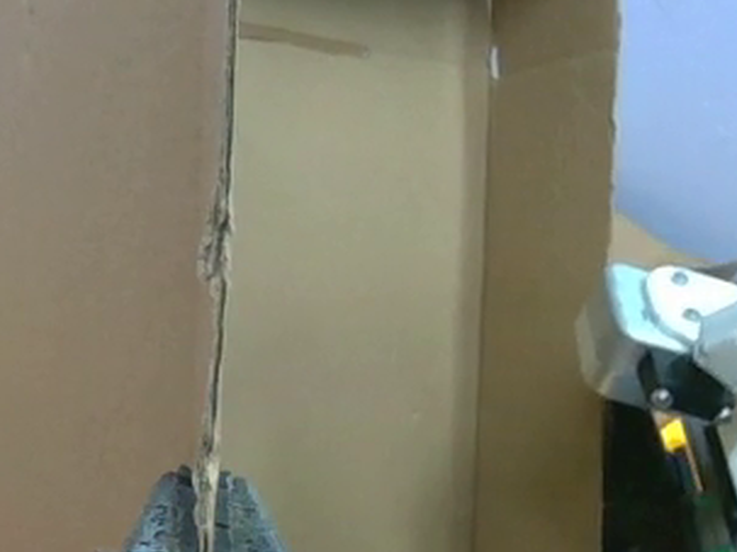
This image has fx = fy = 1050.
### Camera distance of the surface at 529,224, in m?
0.42 meters

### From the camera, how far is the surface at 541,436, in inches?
16 inches

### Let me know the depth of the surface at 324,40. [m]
0.40 meters

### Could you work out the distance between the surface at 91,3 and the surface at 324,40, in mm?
223 millimeters

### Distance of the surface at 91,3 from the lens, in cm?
18 centimeters

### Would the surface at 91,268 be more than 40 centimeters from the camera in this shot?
no

